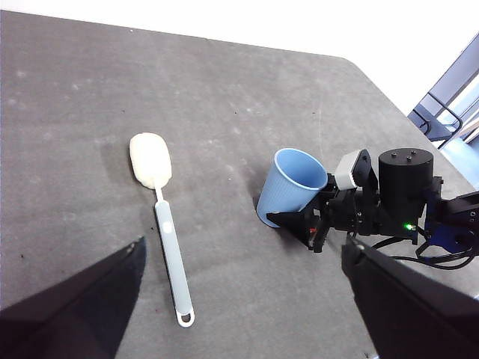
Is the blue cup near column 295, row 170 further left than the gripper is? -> No
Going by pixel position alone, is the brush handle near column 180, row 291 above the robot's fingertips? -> No.
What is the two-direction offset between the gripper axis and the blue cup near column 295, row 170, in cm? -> To center the blue cup near column 295, row 170 on the tool axis, the gripper moves 7.7 centimetres to the right and 9.6 centimetres down.
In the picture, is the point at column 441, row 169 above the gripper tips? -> Yes.
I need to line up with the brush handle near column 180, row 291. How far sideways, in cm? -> The lateral move that lines the hand up with the brush handle near column 180, row 291 is 7.5 centimetres to the left.
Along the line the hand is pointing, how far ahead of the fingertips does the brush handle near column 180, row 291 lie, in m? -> The forward offset of the brush handle near column 180, row 291 from the gripper's fingertips along the gripper's pointing direction is 0.213 metres.
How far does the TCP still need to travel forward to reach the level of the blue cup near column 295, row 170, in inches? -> Along where the gripper points, the separation between its tips and the blue cup near column 295, row 170 is 14.9 inches.
